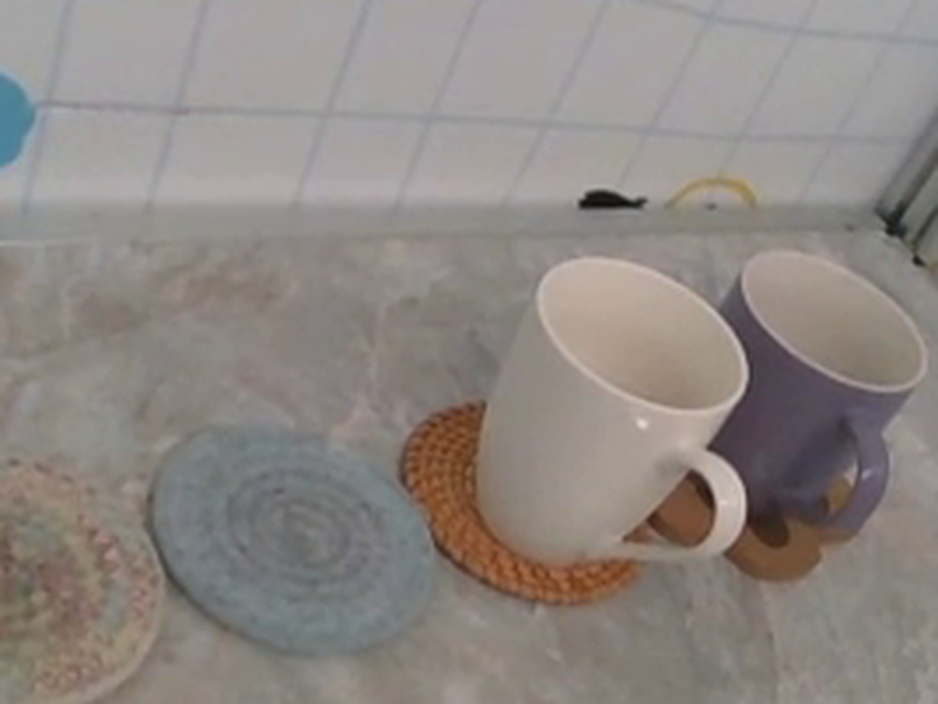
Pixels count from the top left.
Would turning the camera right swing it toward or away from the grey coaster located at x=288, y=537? away from
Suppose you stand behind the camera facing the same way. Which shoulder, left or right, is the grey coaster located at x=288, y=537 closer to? left
